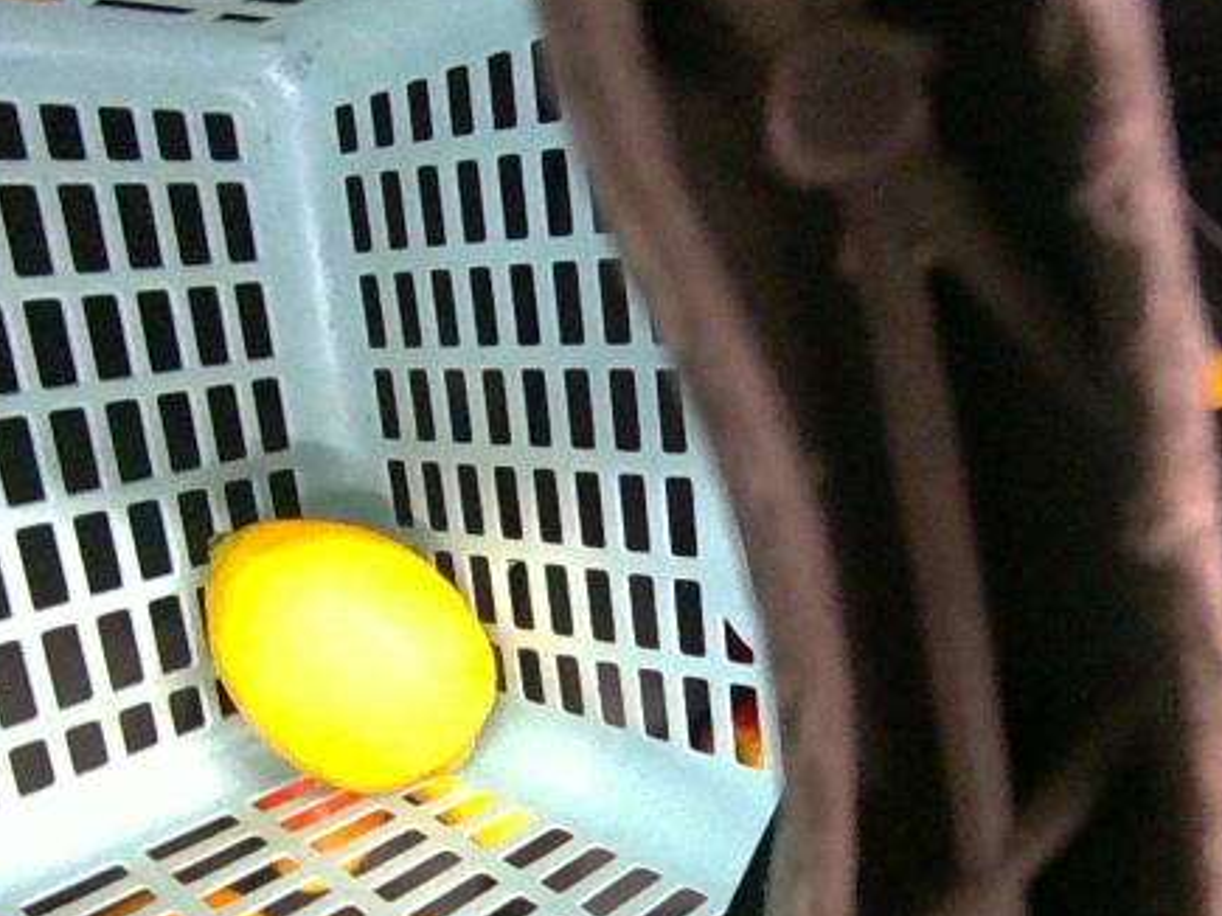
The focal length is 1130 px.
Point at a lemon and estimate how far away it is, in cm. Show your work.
Position in the image: (352, 656)
Edges: (230, 534), (459, 762)
Size in the image = √((459 - 230)² + (762 - 534)²) = 323 px
Real size ≈ 8.6 cm
Distance from the camera = focal length × real size / size in the image = 1130 × 8.6 / 323 = 30.1 cm
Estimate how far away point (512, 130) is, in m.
0.268
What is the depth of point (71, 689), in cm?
28.6
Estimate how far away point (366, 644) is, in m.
0.291
